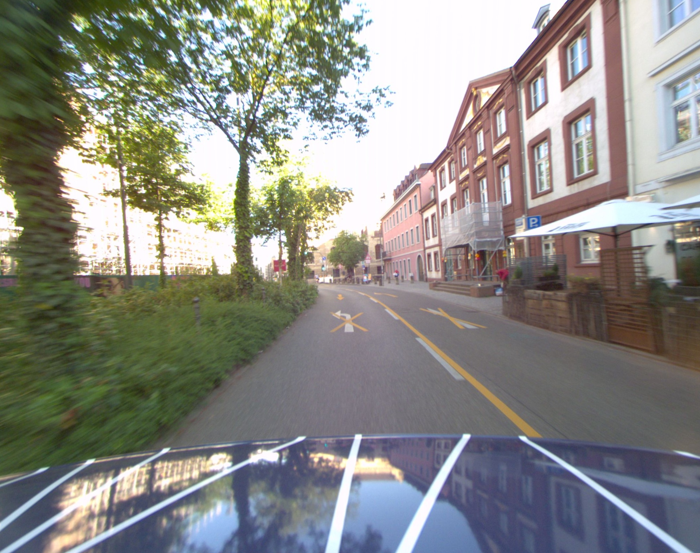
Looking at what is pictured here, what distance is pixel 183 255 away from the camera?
147 feet

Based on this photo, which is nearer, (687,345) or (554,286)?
(687,345)

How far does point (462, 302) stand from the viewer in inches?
611

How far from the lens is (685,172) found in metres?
8.36

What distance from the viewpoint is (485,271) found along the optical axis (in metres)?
20.6

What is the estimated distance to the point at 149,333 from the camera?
6120 mm

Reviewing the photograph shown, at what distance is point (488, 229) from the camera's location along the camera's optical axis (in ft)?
59.2

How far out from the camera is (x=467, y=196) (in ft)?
75.3

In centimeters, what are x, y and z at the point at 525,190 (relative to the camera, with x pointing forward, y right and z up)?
(1550, 865, 425)

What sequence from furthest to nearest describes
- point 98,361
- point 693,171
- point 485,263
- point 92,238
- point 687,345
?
point 92,238 > point 485,263 > point 693,171 > point 687,345 > point 98,361

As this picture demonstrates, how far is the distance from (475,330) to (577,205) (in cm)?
761

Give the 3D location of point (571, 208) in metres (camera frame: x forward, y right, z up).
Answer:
(12.54, 8.87, 2.73)

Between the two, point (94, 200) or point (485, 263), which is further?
point (94, 200)

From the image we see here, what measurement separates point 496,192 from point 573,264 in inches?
272

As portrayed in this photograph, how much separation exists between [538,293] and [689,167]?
4.91 meters

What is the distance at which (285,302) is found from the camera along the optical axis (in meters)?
12.3

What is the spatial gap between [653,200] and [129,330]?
1420 centimetres

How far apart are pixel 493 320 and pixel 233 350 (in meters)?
8.50

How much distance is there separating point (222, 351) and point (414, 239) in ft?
118

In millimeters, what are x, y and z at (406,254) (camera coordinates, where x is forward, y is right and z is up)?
(43037, 7751, 2962)

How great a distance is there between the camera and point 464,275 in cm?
2229

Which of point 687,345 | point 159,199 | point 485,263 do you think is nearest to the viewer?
point 687,345

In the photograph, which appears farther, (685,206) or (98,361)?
(685,206)
